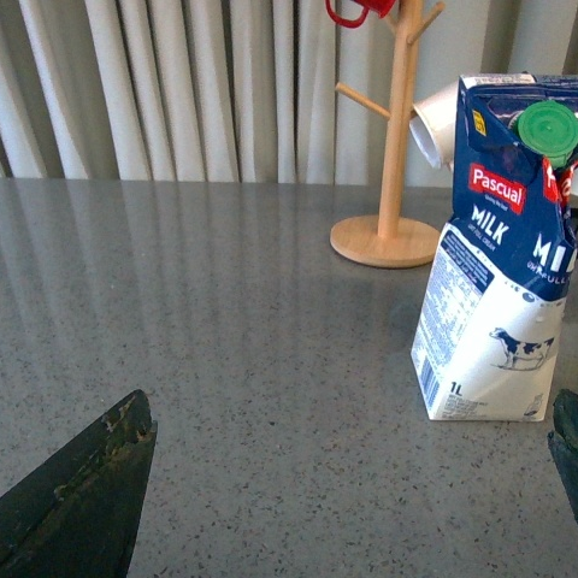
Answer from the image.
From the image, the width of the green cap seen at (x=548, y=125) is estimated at 3.0 centimetres.
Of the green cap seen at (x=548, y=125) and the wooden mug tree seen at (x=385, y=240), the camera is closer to the green cap.
